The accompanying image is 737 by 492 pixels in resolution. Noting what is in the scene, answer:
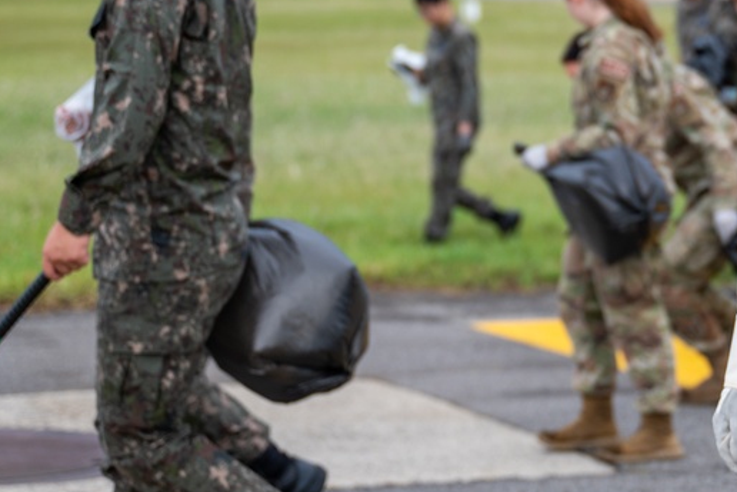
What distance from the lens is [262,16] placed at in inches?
1813

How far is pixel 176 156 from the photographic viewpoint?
4518 millimetres

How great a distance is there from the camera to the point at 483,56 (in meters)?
34.3

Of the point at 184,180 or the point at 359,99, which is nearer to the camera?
the point at 184,180

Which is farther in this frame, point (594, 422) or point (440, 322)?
point (440, 322)

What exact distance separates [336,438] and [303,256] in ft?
7.27

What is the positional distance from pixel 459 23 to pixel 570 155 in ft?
21.4

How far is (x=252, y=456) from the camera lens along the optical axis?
532cm

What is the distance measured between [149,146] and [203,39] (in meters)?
0.33

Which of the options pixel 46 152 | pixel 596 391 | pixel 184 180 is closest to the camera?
pixel 184 180

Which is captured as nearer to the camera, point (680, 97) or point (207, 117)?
point (207, 117)

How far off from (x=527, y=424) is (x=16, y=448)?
205cm

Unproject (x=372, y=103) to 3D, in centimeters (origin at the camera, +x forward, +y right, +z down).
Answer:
(2383, 5, -192)

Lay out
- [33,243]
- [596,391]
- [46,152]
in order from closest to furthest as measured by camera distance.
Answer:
[596,391]
[33,243]
[46,152]

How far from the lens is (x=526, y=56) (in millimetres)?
34266

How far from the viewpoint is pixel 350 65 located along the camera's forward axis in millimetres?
31163

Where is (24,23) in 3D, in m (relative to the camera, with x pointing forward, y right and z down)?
(36.04, -6.92, -4.49)

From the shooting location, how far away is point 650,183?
6.60 m

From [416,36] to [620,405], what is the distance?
3173 centimetres

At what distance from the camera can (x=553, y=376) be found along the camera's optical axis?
8.19 metres

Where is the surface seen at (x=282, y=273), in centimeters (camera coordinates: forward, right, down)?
(484, -23, 8)

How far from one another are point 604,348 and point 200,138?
9.38 feet

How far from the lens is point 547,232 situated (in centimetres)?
1278
